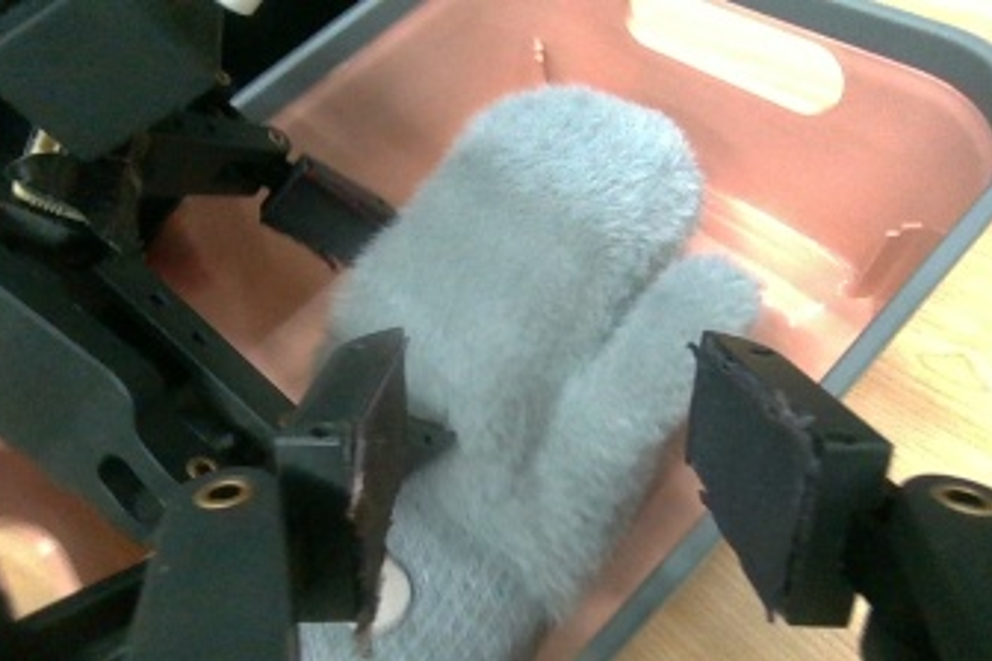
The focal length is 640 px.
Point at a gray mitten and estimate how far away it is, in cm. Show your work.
Location: (524, 272)
Edge pixels: (334, 315), (635, 502)
Size in the image = √((635 - 334)² + (502 - 315)²) = 354 px
Actual size ≈ 8.8 cm
Depth = focal length × actual size / size in the image = 640 × 8.8 / 354 = 15.9 cm
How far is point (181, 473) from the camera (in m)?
0.110
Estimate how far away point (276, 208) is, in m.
0.180
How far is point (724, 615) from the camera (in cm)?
18.7
